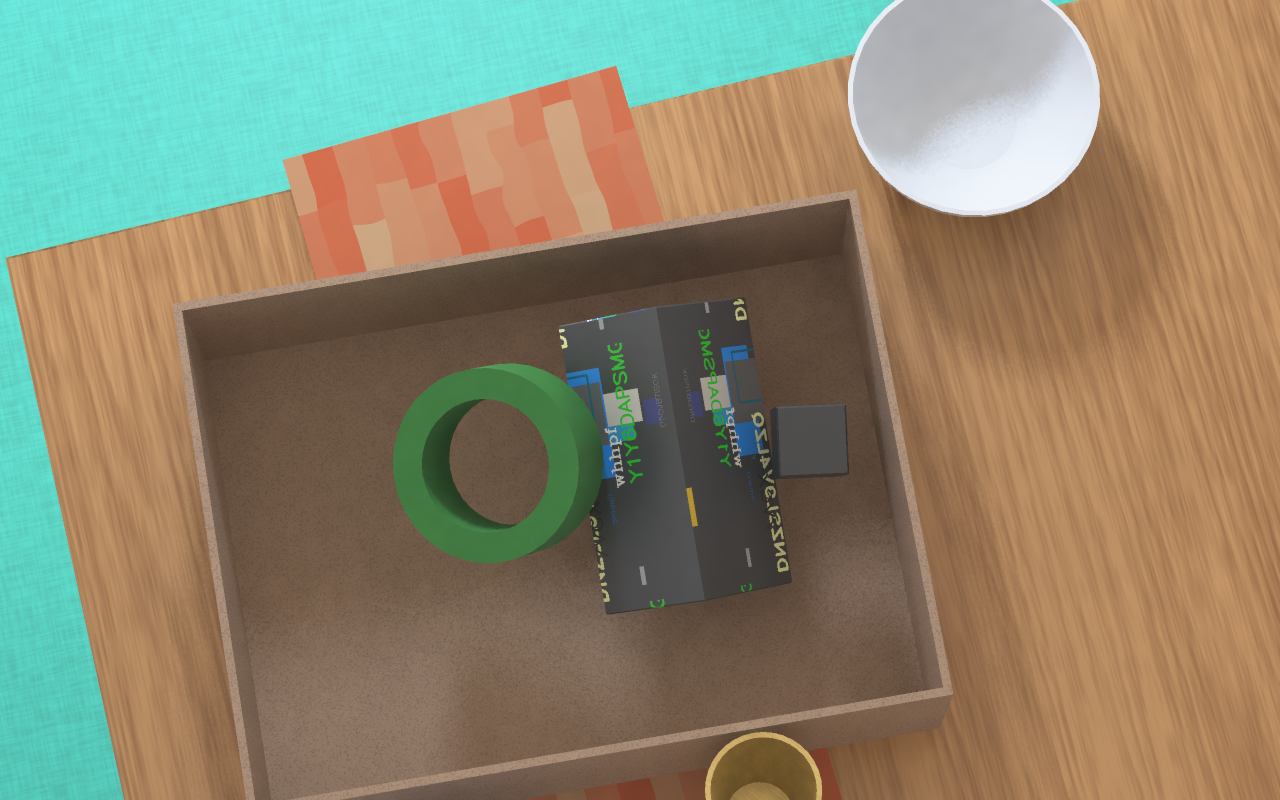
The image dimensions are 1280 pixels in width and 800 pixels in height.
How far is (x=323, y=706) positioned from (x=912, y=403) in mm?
397

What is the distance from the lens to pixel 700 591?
2.260m

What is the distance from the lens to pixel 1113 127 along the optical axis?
244.6cm

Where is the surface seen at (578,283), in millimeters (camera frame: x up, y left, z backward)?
(70, 37, -2388)

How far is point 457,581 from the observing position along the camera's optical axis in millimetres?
2380

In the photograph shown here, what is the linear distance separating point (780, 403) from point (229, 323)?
334 millimetres

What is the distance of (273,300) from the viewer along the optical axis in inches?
91.02

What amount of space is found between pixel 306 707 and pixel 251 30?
94.8cm

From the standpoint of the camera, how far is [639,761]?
7.493 feet

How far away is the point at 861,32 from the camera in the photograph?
3170 mm

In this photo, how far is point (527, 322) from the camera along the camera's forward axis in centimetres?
241.7

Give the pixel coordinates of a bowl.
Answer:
(973, 102)

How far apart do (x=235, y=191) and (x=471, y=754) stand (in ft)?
2.950

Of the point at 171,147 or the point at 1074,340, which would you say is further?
the point at 171,147

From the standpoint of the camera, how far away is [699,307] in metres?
2.295

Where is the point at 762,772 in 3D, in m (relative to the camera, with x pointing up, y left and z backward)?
(-0.217, -0.071, -2.323)

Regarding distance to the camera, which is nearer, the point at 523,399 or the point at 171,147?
the point at 523,399

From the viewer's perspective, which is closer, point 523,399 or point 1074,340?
point 523,399
